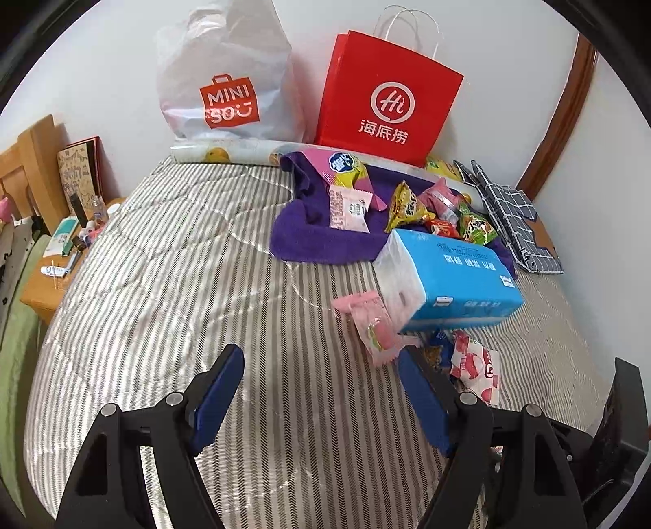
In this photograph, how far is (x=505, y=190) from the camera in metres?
0.518

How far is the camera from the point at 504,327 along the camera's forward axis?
0.256 m

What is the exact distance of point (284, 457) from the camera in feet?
0.431

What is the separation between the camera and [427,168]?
46.8cm

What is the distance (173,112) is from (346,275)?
0.397 metres

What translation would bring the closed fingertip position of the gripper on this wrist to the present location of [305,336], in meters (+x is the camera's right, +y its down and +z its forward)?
(-0.012, 0.008, 0.065)

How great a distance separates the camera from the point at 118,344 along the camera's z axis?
147mm

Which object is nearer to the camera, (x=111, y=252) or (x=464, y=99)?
(x=111, y=252)

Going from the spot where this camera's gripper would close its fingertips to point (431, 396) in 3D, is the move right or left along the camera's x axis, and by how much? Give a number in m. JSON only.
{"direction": "right", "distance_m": 0.038}

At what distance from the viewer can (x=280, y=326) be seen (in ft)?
0.649

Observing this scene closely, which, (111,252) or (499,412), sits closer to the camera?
(499,412)

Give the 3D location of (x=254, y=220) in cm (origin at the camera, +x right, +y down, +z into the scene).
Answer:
(-7.8, -7.3, 28.1)

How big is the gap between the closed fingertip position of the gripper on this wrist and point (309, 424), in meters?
0.064

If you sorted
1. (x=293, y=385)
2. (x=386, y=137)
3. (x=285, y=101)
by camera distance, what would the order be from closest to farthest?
(x=293, y=385) < (x=285, y=101) < (x=386, y=137)

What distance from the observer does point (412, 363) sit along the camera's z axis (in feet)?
0.312

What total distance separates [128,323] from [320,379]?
0.165m

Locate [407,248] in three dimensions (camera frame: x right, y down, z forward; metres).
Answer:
(0.075, -0.030, 0.209)

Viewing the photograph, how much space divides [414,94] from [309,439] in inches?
20.32

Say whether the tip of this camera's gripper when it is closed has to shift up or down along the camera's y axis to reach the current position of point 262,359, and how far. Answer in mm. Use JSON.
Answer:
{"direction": "down", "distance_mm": 21}

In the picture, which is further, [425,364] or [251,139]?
[251,139]

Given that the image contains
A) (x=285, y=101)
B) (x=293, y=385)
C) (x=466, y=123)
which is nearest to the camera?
(x=293, y=385)

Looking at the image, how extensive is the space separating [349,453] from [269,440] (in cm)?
5.5

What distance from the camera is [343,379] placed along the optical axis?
0.177 m

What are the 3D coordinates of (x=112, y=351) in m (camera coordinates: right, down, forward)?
(-0.166, 0.054, 0.141)

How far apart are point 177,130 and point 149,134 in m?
0.212

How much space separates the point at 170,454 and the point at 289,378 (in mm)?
128

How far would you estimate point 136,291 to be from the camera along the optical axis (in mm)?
184
